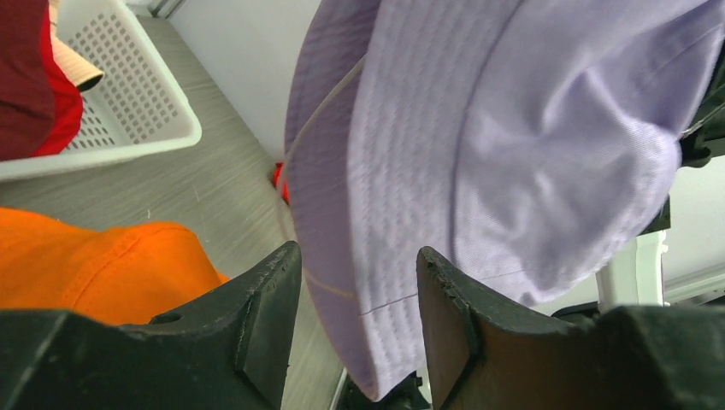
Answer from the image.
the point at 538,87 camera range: 148 mm
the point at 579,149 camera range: 158 mm
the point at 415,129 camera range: 145 mm
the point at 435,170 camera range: 153 mm
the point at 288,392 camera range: 534 mm
